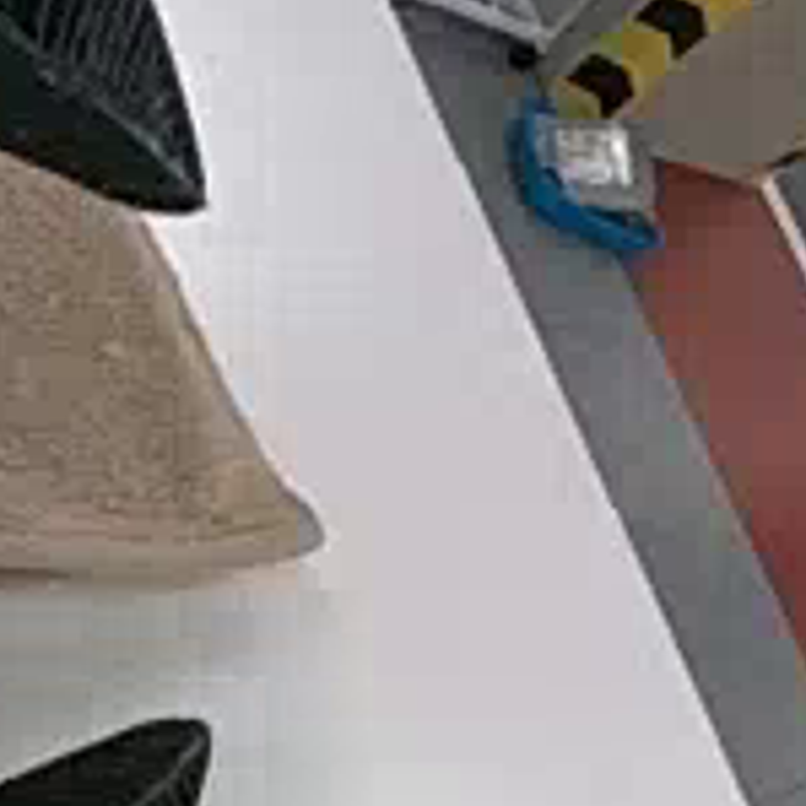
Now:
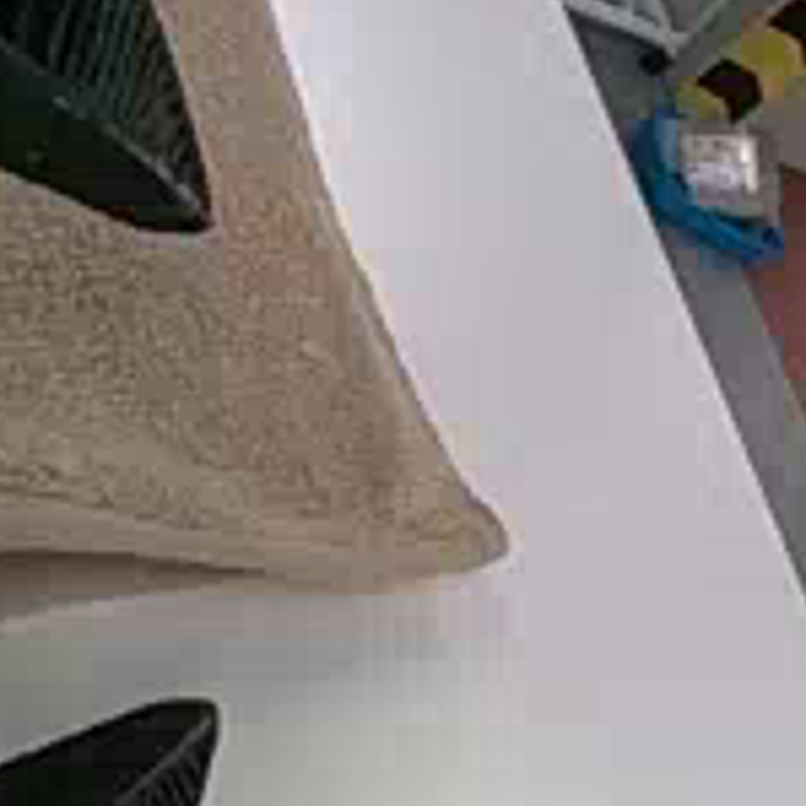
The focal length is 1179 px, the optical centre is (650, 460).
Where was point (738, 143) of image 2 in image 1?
[610, 138]
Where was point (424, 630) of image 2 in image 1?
[243, 624]
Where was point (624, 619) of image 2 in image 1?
[456, 606]
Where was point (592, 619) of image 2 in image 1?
[422, 607]
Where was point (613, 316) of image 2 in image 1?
[444, 308]
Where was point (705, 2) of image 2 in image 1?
out of view
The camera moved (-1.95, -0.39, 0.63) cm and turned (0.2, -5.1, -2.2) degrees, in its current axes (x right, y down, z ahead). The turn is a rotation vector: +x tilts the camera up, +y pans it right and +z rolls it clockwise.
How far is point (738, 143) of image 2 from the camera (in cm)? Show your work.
In image 1: (610, 138)
Lens distortion: small
Corrected for the turn = (610, 138) rotated by (-0.2, 5.1, 2.2) degrees = (727, 143)
Parallax in x = 727 - 738 = -11 px
Pixels from centre = 727 - 650 = 77 px
Depth = (focal length * move right - pixels from centre * move ahead) / parallax = (1179 * (-1.95) - 77 * 0.63) / (-11) = (-2299.05 - 48.51) / (-11) = -2347.56 / (-11) = 213.4 cm
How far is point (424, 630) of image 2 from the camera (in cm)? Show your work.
In image 1: (243, 624)
Lens distortion: small
Corrected for the turn = (243, 624) rotated by (-0.2, 5.1, 2.2) degrees = (351, 610)
Parallax in x = 351 - 424 = -73 px
Pixels from centre = 351 - 650 = -299 px
Depth = (focal length * move right - pixels from centre * move ahead) / parallax = (1179 * (-1.95) - (-299) * 0.63) / (-73) = (-2299.05 - (-188.37)) / (-73) = -2110.68 / (-73) = 28.9 cm
